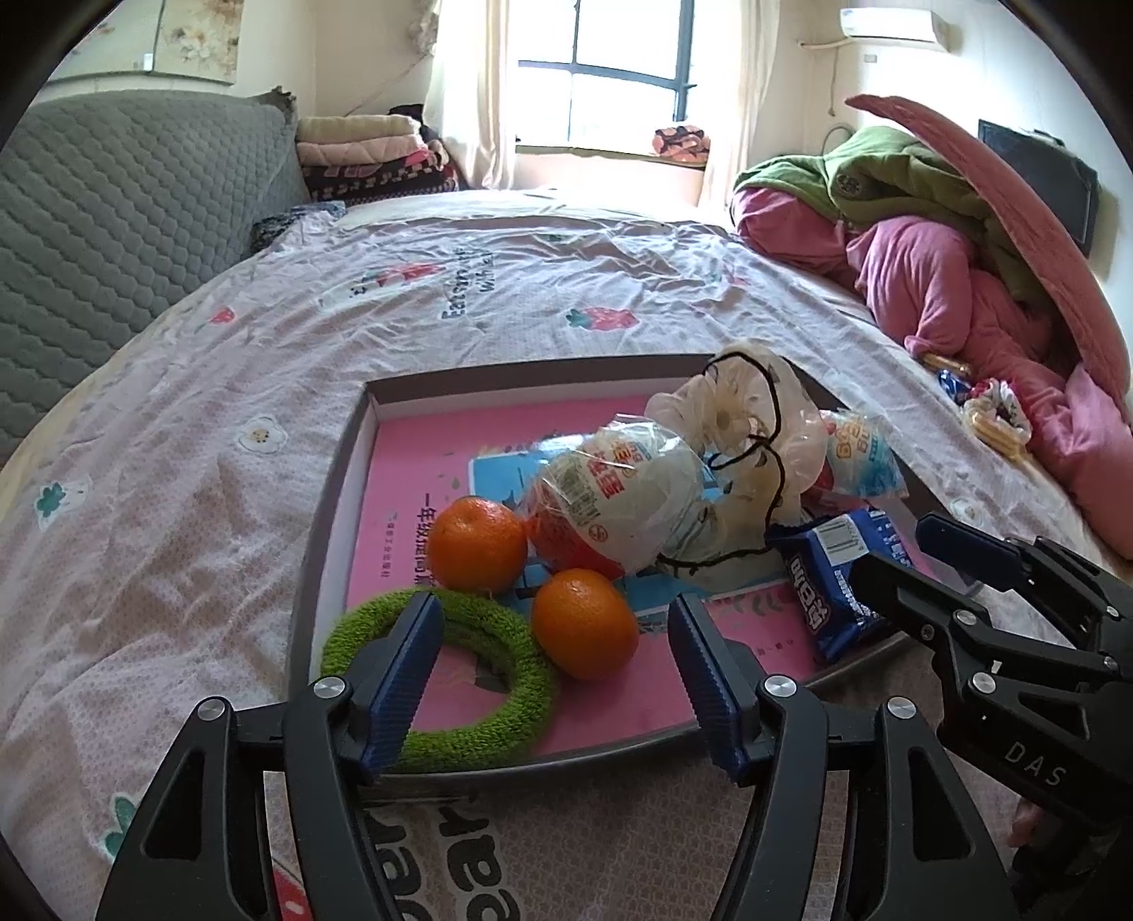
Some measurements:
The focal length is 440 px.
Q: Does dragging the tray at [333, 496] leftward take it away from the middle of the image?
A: Yes.
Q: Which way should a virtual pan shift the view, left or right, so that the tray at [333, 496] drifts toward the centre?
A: Left.
